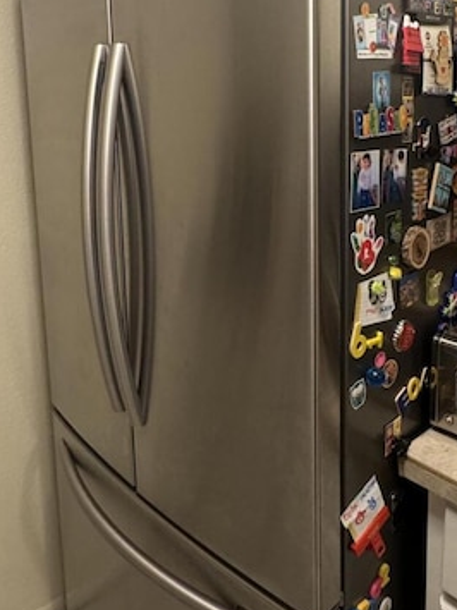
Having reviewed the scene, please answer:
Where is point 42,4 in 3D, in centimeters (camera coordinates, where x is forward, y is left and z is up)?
(126, 43, 70)

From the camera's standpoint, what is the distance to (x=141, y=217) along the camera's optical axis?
111cm

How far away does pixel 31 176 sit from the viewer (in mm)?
1672

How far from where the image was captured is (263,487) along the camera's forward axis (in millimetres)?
1063

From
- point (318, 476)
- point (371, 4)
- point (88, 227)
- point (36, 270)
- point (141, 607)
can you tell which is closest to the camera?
point (371, 4)

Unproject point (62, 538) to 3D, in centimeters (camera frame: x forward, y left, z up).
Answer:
(189, 47, -63)

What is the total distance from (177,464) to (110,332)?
0.94ft

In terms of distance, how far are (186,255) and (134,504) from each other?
0.63m

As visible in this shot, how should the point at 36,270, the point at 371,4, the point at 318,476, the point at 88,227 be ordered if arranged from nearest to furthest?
the point at 371,4 < the point at 318,476 < the point at 88,227 < the point at 36,270

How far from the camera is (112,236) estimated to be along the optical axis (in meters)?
1.16

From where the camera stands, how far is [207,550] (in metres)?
1.24

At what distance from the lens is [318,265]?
0.86 meters

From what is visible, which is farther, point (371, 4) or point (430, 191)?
point (430, 191)

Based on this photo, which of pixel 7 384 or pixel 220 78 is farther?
pixel 7 384

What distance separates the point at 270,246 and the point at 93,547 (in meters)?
1.09

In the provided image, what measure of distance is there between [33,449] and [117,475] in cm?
56

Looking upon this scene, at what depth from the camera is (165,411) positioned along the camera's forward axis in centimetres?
122

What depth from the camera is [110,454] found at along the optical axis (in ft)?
4.79

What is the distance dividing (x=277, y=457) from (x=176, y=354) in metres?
0.27

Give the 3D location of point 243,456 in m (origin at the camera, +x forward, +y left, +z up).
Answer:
(1.08, -0.03, -0.24)

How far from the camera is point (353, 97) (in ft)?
2.69

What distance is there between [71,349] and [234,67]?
923mm
